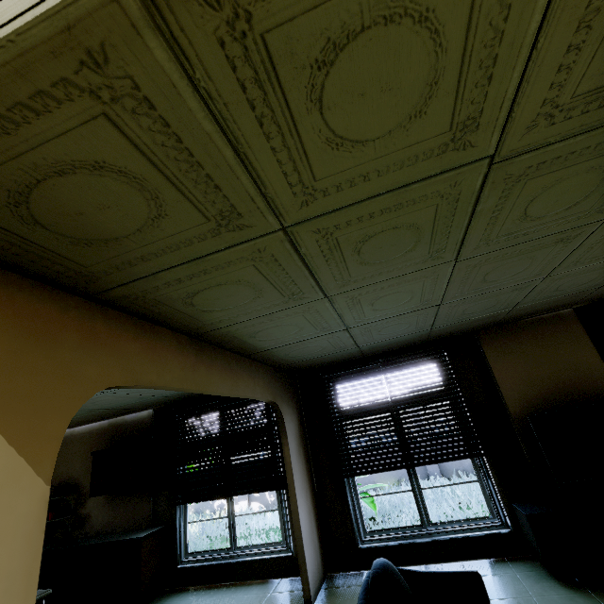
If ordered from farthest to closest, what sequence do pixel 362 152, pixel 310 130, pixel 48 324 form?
pixel 48 324
pixel 362 152
pixel 310 130

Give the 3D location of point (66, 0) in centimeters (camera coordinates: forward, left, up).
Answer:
(67, 52, 67)

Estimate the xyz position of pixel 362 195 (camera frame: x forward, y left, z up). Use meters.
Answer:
(1.42, -0.29, 0.50)

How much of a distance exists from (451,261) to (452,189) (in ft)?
2.91

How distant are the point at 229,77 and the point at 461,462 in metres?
11.4

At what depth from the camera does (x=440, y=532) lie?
158 inches

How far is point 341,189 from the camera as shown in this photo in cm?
136

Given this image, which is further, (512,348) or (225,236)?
(512,348)

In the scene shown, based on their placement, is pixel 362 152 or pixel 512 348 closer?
pixel 362 152

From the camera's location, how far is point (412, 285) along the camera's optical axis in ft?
8.35

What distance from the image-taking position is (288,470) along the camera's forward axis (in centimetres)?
409

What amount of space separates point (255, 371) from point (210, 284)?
7.01 feet

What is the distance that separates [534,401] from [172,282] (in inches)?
189

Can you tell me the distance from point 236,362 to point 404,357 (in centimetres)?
278

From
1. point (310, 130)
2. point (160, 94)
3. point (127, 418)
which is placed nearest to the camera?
point (160, 94)

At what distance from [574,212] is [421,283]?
3.42 ft

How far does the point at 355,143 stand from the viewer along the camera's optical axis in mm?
1151

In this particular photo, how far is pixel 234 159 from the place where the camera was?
1116mm

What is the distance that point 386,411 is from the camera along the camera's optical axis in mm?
4660

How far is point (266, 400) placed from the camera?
4012mm

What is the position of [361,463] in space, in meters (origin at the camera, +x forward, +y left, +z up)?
(4.51, -0.90, -2.42)

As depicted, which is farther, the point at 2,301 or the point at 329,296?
the point at 329,296

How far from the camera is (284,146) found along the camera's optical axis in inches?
43.6
